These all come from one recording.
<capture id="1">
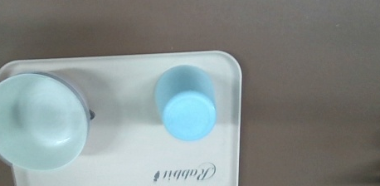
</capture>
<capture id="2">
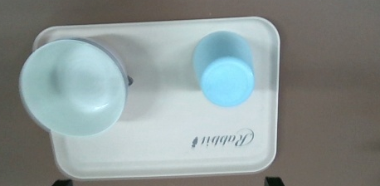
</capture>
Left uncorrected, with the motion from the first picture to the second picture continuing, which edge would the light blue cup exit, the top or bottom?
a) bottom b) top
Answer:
b
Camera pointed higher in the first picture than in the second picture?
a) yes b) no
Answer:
a
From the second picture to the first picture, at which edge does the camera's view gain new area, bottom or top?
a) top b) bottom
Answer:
a
